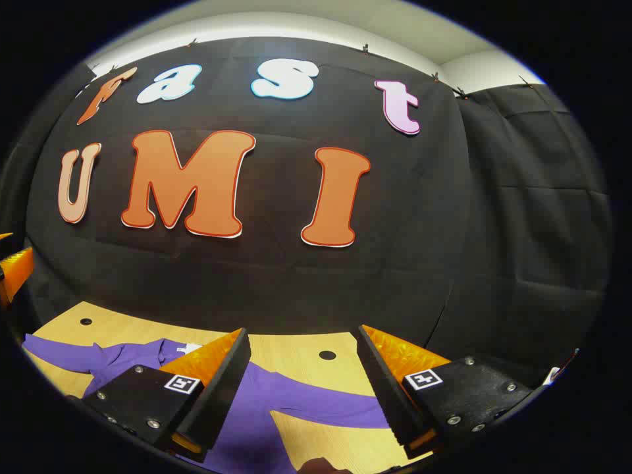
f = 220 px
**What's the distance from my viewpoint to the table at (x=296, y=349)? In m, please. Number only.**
0.555

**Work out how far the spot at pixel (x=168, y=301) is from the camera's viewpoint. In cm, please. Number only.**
49.4

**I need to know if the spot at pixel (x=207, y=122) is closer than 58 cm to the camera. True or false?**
true

